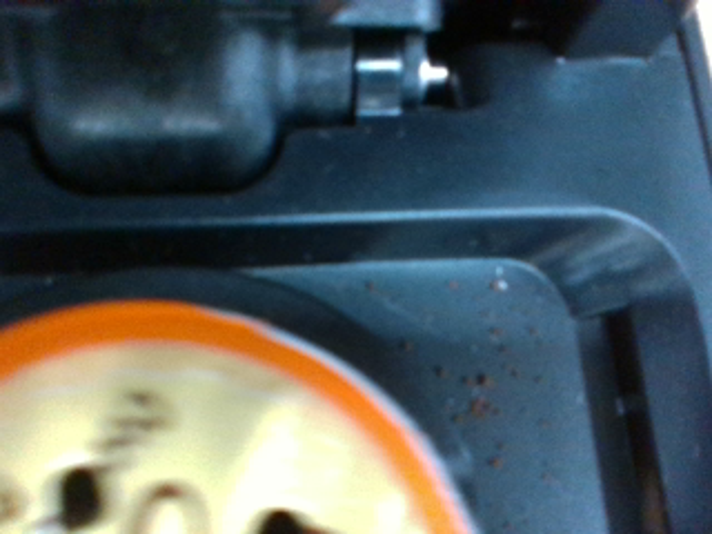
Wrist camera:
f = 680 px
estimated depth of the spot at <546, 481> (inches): 3
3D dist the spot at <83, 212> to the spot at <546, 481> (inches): 2
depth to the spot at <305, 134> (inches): 3
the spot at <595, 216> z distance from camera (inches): 3
